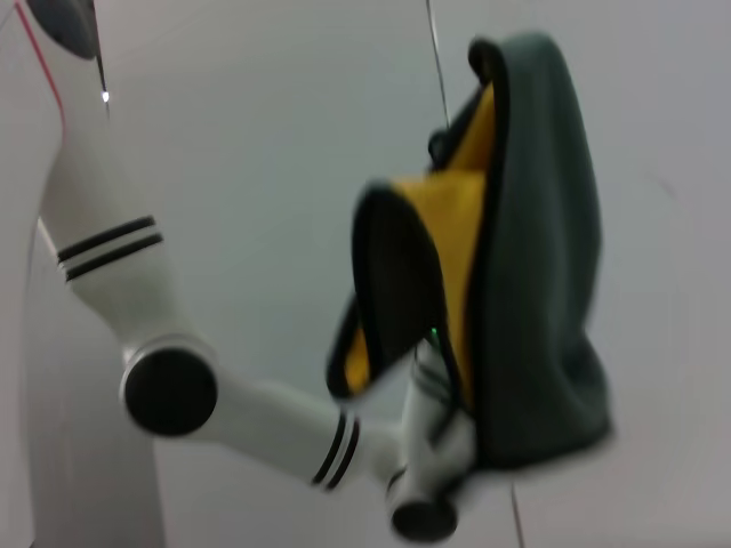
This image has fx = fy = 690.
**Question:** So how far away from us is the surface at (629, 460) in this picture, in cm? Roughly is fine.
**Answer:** 75

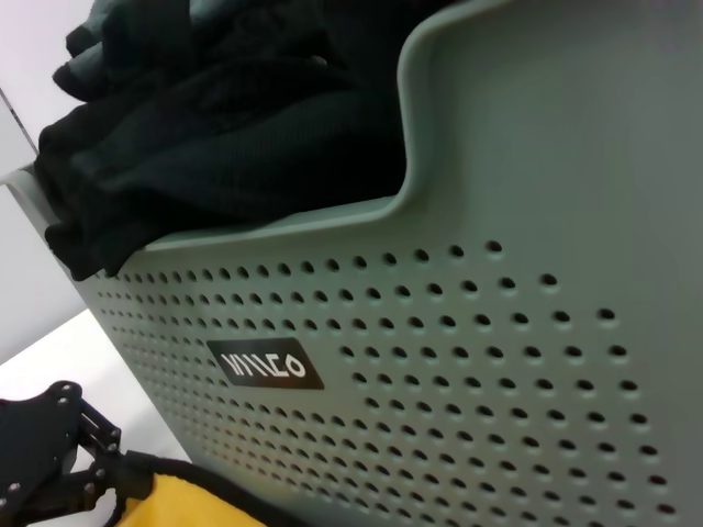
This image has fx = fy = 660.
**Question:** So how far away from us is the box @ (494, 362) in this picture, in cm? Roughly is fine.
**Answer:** 18

